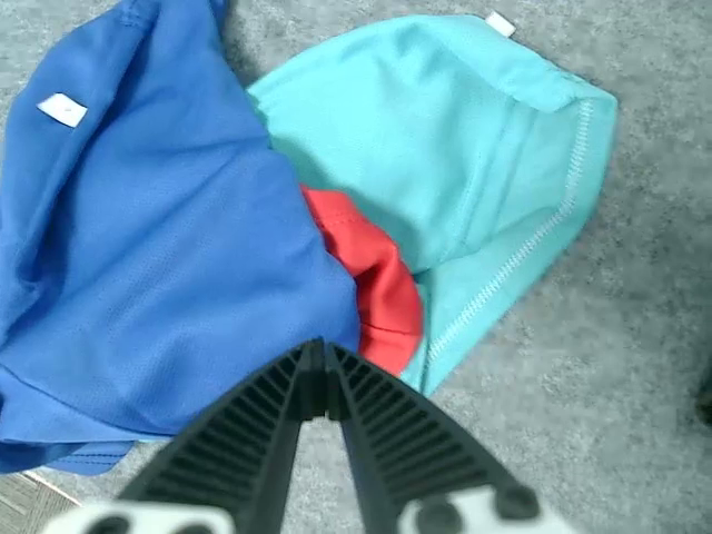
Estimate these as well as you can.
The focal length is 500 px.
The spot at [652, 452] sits 24.8 cm from the camera.
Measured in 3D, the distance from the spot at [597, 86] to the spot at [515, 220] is 6.7 cm.
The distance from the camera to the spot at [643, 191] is 22.7 cm.
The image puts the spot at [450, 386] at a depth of 24.0 cm.
